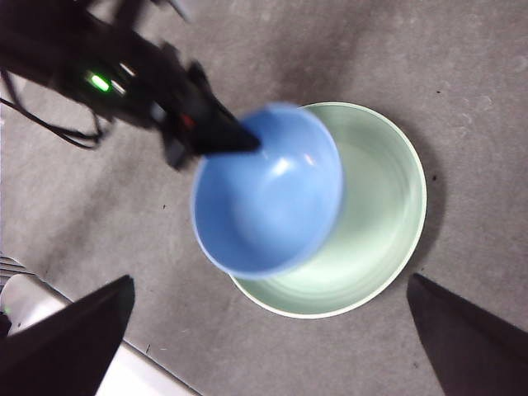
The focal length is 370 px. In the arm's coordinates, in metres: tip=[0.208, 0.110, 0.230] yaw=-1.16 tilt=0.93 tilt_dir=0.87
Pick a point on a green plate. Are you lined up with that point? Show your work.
Green plate: pixel (369, 247)
Going straight down, the gripper lands at: (405, 334)
Offset right in the image ≈ -0.019 m
Offset up in the image ≈ 0.069 m
Image right, in the arm's axes = (cos(yaw), sin(yaw)) = (cos(-1.16), sin(-1.16)) = (0.399, -0.917)
Image up, in the arm's axes = (-sin(yaw), cos(yaw)) = (0.917, 0.399)
Move = offset right × image right + offset up × image up = -0.019 × (0.399, -0.917) + 0.069 × (0.917, 0.399) = (0.056, 0.045) m
Goal = tip + move = (0.208, 0.110) + (0.056, 0.045) = (0.264, 0.155) m
Length of the move = √(0.056² + 0.045²) = 0.072 m
Lined up (within 0.02 m)? 0.072 ≥ 0.02, so no
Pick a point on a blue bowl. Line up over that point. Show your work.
Blue bowl: pixel (266, 204)
Going straight down, the gripper lands at: (405, 334)
Offset right in the image ≈ -0.101 m
Offset up in the image ≈ 0.114 m
Image right, in the arm's axes = (cos(yaw), sin(yaw)) = (cos(-1.16), sin(-1.16)) = (0.399, -0.917)
Image up, in the arm's axes = (-sin(yaw), cos(yaw)) = (0.917, 0.399)
Move = offset right × image right + offset up × image up = -0.101 × (0.399, -0.917) + 0.114 × (0.917, 0.399) = (0.064, 0.138) m
Goal = tip + move = (0.208, 0.110) + (0.064, 0.138) = (0.272, 0.248) m
Length of the move = √(0.064² + 0.138²) = 0.152 m
Lined up before the move (within 0.02 m)? 0.152 ≥ 0.02, so no
